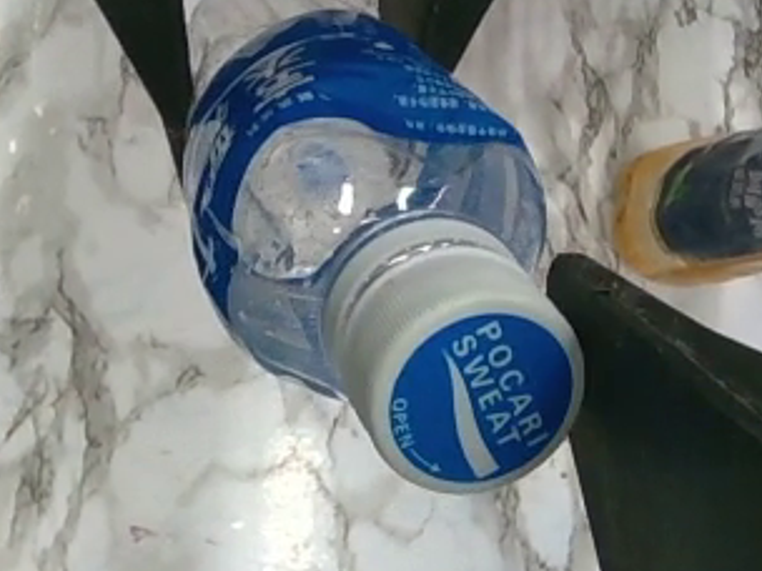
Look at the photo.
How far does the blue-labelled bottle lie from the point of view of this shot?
15.6cm from the camera.
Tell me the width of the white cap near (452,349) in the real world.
About 2.8cm, judging by the image.
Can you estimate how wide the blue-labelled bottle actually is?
It measures about 6.0cm.
